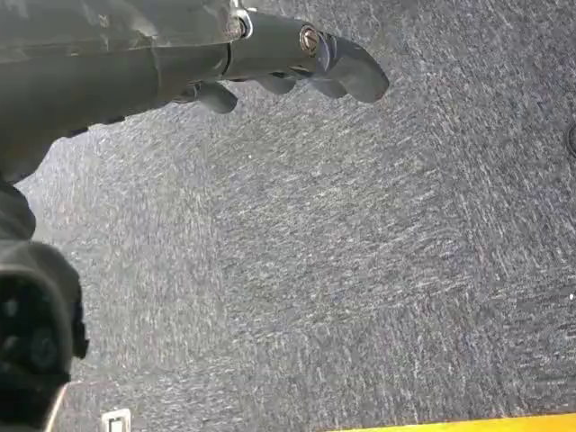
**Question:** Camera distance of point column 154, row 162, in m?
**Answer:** 1.001 metres

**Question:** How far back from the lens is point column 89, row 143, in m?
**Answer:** 1.261 metres

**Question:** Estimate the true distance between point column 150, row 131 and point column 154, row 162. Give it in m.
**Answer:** 0.102 metres

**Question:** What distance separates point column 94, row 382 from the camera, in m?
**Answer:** 0.974 metres

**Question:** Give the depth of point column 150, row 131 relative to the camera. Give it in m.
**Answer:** 1.044 metres

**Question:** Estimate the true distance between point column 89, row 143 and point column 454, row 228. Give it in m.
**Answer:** 1.178 metres

